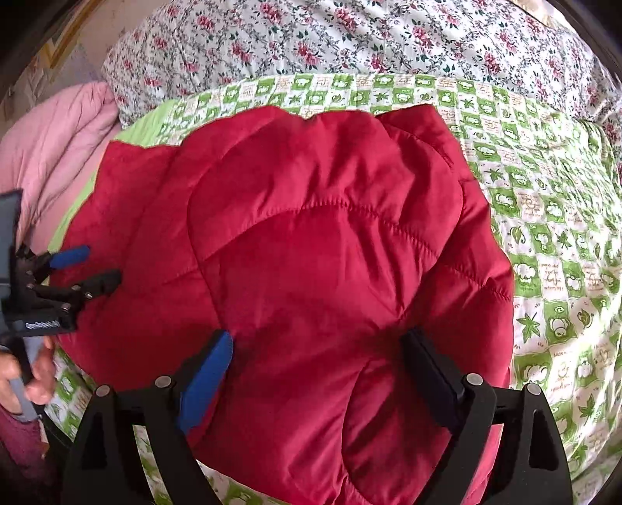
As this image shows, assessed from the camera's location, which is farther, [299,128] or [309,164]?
[299,128]

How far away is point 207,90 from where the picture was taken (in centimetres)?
40.9

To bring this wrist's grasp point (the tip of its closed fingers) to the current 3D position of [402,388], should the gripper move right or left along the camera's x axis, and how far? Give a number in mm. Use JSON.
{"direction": "right", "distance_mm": 36}

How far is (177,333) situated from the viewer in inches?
4.24

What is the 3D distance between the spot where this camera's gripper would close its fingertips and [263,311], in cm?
3.7

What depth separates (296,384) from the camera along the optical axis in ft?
0.293

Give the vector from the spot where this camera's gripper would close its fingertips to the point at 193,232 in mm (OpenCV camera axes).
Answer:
(-76, -57, 3)

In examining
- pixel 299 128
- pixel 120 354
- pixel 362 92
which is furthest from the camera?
pixel 362 92

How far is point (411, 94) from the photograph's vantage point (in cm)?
31.5

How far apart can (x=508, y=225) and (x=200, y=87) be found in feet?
2.215

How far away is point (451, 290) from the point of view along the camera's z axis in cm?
9.8

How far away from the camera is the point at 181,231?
135mm

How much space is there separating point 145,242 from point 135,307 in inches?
1.79

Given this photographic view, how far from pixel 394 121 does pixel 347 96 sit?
0.260 metres

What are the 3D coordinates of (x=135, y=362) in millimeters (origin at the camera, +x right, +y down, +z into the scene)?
(-106, 57, 102)

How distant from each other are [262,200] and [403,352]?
10.8 centimetres

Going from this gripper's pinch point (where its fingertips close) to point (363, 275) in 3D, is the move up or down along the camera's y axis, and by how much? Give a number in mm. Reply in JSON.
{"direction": "up", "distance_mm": 32}

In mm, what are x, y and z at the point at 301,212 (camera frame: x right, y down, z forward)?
(-7, -28, 126)

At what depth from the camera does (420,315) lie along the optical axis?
100 mm

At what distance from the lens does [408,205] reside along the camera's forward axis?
0.397 feet

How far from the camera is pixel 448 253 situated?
4.24 inches

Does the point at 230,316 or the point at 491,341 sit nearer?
the point at 491,341

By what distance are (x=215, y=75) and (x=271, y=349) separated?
0.599 m

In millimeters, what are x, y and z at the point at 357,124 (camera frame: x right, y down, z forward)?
(32, -109, 160)

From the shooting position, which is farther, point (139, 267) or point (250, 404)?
point (139, 267)

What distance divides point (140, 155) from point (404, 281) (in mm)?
327

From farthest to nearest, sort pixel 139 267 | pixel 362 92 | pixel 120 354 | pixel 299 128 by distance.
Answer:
pixel 362 92 > pixel 299 128 > pixel 139 267 > pixel 120 354
